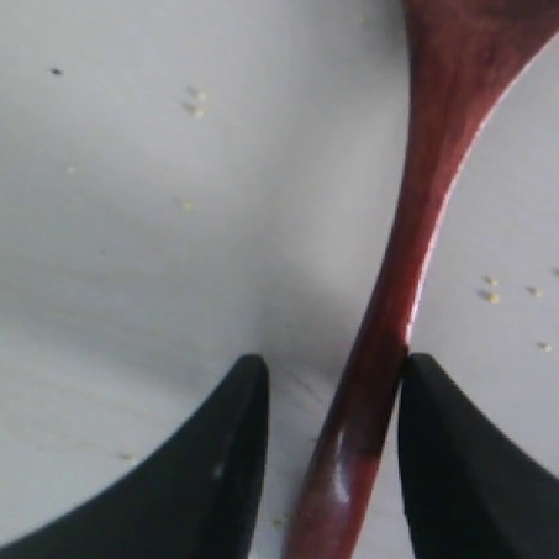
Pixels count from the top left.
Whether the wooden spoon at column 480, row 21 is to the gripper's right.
Yes.
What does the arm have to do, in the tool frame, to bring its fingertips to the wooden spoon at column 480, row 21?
0.025 m to the right; 0.070 m up; 0.008 m forward.
